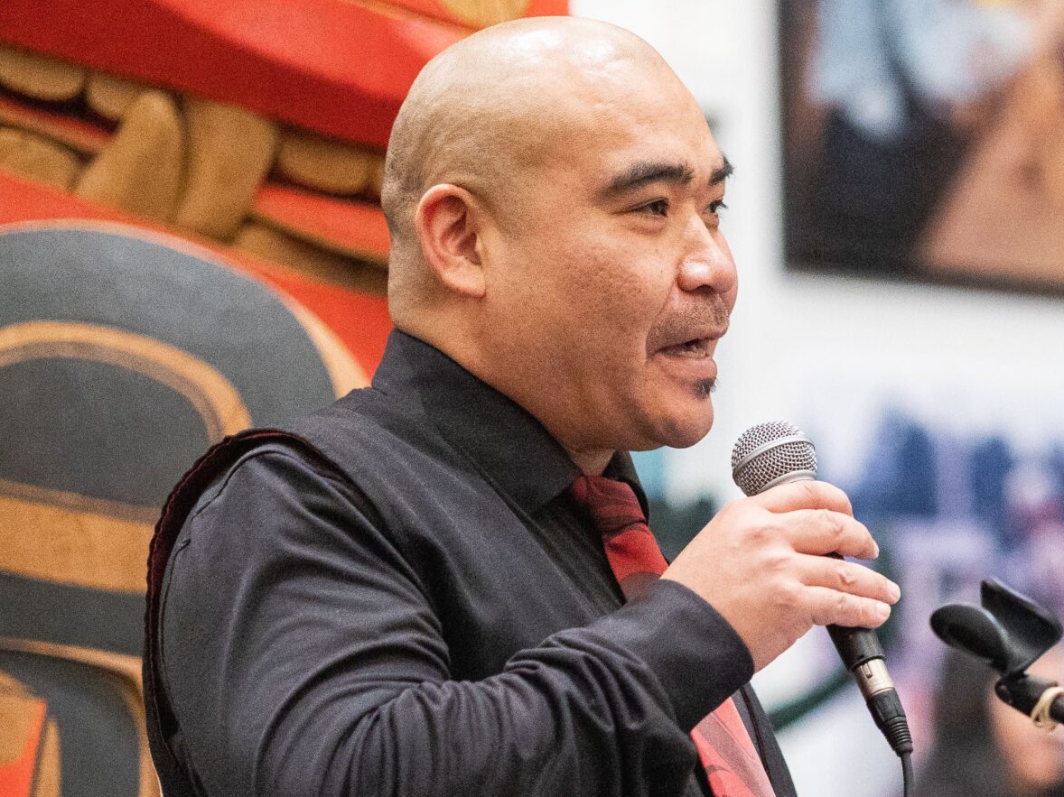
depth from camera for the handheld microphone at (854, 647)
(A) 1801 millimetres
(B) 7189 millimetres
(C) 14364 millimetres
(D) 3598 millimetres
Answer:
A
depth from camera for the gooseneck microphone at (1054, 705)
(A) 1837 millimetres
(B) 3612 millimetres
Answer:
A
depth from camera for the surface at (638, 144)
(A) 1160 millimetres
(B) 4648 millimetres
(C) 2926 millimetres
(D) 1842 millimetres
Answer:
D
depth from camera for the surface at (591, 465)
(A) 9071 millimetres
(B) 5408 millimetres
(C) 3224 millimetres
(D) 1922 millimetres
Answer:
D
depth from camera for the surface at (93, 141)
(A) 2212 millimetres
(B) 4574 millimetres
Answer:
A
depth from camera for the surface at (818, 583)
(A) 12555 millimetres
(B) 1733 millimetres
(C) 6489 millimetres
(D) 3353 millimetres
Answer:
B
